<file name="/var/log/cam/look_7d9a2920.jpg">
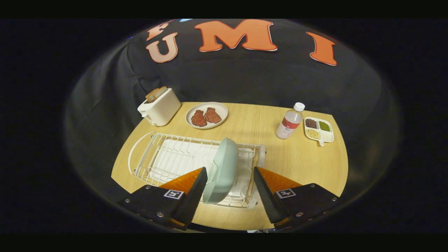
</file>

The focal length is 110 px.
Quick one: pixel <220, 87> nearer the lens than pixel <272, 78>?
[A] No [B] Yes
[A] No
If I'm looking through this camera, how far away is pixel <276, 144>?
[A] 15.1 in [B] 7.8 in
[A] 15.1 in
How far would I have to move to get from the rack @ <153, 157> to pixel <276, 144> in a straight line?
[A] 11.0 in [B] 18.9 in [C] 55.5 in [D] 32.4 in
[B] 18.9 in
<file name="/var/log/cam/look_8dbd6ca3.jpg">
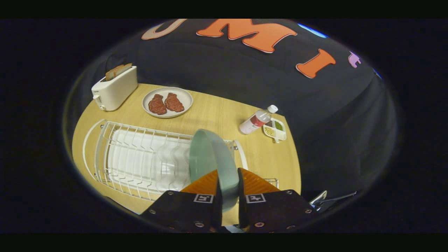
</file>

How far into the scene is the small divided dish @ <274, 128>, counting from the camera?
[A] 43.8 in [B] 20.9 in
[B] 20.9 in
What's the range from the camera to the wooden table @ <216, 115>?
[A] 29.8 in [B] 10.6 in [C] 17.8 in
[C] 17.8 in
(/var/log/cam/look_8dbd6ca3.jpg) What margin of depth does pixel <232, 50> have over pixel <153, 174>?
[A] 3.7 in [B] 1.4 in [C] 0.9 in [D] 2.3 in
[D] 2.3 in
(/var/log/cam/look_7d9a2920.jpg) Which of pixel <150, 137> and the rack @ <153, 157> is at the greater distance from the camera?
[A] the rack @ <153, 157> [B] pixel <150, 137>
[B] pixel <150, 137>
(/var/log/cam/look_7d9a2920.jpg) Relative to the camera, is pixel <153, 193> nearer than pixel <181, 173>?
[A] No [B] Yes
[B] Yes
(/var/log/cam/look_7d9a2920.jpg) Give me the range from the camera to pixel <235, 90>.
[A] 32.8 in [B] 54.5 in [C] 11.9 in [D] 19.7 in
[D] 19.7 in
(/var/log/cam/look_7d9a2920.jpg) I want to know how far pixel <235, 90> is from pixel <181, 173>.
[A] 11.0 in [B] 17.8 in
[B] 17.8 in
